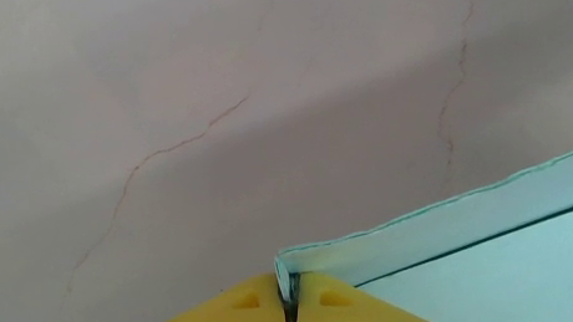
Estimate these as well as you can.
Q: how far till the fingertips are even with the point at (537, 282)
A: about 5.4 cm
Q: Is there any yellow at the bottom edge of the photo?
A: Yes, there are yellow parts at the bottom edge.
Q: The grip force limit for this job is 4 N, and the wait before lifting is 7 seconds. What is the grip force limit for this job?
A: The grip force limit is 4 N.
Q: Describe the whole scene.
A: A plain pinkish-grey surface with soft bands of shadow and thin, crooked reddish lines fills most of the view. A pale blue-green object with a thin, slightly uneven edge comes in from the lower right. Yellow gripper fingers meet at its corner at the bottom of the photo.
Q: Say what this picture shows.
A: Yellow gripper fingers are at the edge of a pale blue-green, sheet-like object, with a dull pinkish-grey surface marked by thin reddish lines behind it.
